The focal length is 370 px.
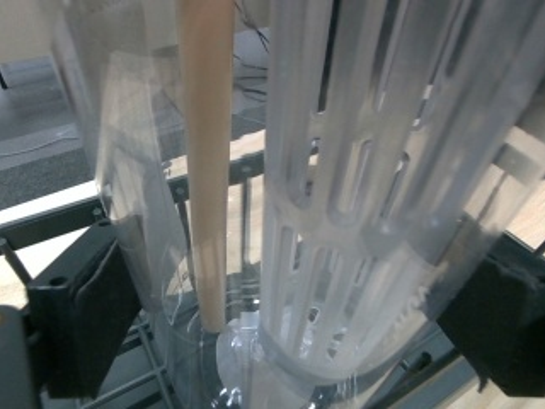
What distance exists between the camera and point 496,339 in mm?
75

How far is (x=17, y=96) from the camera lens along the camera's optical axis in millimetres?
1596

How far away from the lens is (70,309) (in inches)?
2.45

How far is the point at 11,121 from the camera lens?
1.448m

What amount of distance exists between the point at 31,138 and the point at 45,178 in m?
0.274

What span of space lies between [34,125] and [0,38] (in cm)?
40.5

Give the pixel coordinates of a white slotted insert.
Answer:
[367,212]

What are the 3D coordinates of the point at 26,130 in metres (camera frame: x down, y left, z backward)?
(-0.296, 0.982, -1.410)

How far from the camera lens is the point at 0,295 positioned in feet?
0.658

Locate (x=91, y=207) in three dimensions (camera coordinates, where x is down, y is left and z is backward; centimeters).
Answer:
(0.1, 5.3, -10.5)

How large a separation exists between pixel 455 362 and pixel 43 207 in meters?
0.271

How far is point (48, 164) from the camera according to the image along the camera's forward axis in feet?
4.187

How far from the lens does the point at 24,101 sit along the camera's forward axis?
1569 millimetres

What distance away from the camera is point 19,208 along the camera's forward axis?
253mm
